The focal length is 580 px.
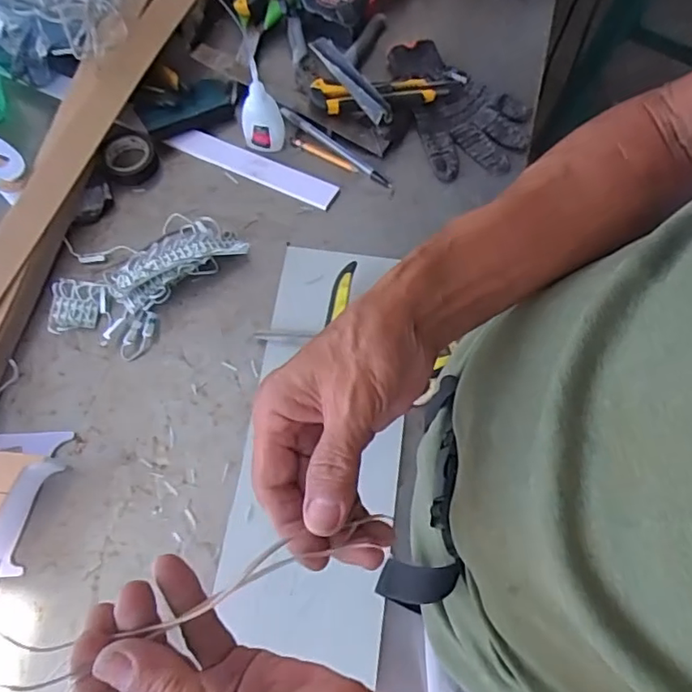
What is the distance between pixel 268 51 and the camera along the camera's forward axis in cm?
69.9

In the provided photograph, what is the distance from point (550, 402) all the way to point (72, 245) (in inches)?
20.43

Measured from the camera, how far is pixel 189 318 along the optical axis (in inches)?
22.51

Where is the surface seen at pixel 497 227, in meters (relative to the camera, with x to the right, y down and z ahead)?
(0.086, -0.068, 0.330)

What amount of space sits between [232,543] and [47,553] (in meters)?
0.156

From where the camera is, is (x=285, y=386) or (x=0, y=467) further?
(x=0, y=467)

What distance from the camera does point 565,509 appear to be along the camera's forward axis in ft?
0.848

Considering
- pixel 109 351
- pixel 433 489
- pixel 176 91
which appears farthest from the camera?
pixel 176 91

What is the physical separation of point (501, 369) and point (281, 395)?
12.4cm

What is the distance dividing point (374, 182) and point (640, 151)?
1.055 ft

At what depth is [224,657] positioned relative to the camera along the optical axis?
269 mm

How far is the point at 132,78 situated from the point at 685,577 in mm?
681

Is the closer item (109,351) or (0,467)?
(0,467)

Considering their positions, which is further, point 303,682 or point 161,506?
point 161,506

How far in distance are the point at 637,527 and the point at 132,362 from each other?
1.489 feet

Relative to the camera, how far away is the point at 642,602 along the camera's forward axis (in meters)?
0.244

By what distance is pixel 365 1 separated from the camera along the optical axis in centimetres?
69.6

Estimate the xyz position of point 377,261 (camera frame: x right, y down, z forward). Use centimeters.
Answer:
(3.2, -8.6, 58.9)

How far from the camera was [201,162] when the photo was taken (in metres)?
0.639

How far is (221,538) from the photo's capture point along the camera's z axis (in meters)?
0.493

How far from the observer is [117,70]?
25.03 inches

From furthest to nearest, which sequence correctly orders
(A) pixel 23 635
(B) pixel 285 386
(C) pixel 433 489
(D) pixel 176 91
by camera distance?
1. (D) pixel 176 91
2. (A) pixel 23 635
3. (C) pixel 433 489
4. (B) pixel 285 386

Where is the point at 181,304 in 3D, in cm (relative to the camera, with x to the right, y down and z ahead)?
(-16.4, -4.2, 57.9)
